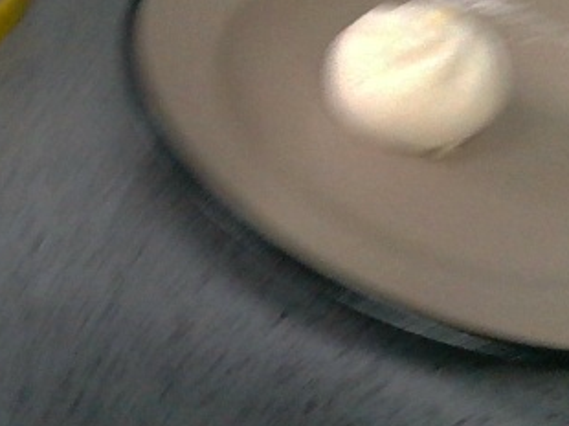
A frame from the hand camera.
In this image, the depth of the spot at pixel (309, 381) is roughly 7.9 inches.
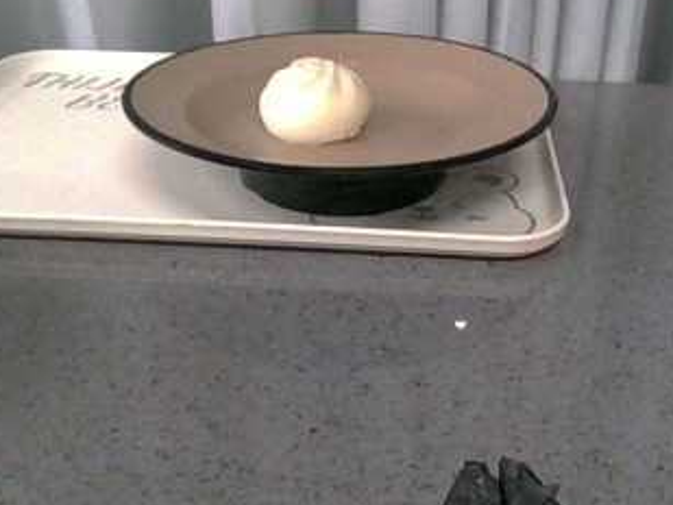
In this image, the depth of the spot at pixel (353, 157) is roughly 17.6 inches.
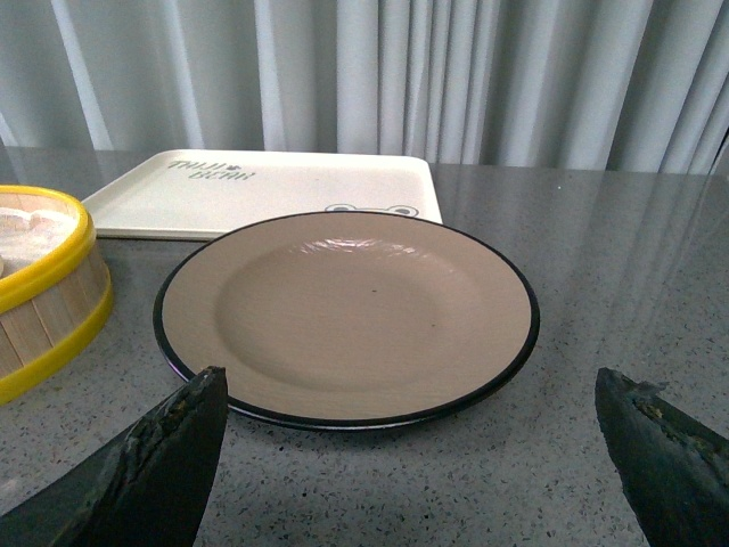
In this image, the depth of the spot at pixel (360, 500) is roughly 8.0 inches.
